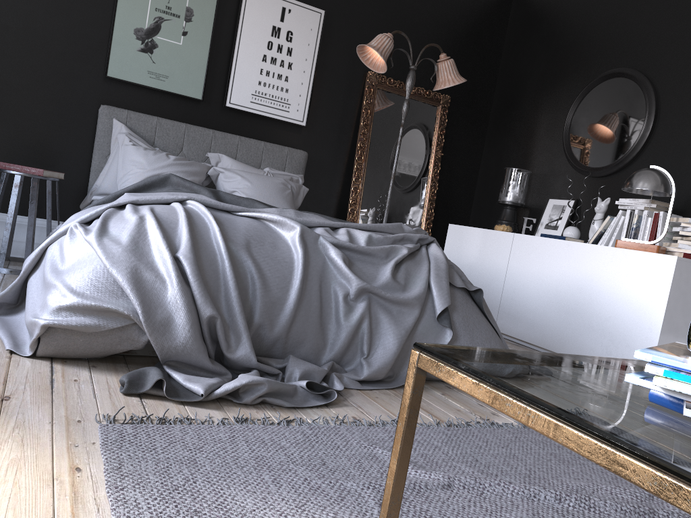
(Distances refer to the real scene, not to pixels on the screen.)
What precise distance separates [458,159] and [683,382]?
5.92 m

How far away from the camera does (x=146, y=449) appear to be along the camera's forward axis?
5.53ft

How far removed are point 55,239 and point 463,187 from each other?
4.66 metres

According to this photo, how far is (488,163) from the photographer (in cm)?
644

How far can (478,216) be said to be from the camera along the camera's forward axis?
21.3ft

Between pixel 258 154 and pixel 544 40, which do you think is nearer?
pixel 258 154

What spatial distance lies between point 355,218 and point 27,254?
9.49 feet

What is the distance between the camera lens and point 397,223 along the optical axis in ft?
11.6

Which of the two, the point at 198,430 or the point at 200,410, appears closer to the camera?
the point at 198,430

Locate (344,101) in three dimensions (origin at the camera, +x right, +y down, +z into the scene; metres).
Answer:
(-0.01, -1.62, 5.73)

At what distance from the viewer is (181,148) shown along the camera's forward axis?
4.97 m

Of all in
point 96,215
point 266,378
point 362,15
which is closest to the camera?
point 266,378

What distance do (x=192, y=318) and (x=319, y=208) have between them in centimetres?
355

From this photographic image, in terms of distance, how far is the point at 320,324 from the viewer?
9.09ft

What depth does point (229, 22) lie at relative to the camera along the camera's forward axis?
5148 millimetres

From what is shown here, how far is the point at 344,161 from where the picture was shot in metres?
5.83

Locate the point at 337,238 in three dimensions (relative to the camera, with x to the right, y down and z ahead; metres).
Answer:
(-0.04, -0.17, 3.11)

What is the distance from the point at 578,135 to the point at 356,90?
2.09m

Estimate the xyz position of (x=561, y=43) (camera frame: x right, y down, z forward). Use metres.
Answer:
(2.06, -2.17, 5.71)

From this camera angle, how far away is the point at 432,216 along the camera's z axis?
6.19 meters

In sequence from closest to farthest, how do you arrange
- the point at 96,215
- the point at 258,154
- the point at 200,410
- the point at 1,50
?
the point at 200,410 < the point at 96,215 < the point at 1,50 < the point at 258,154

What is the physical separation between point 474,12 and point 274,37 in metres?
2.25
